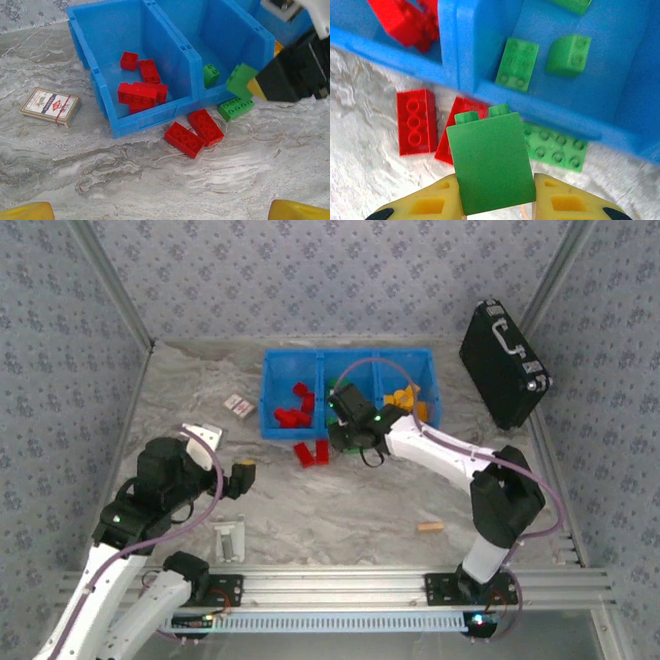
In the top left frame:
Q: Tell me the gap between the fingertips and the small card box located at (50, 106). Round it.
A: 35 centimeters
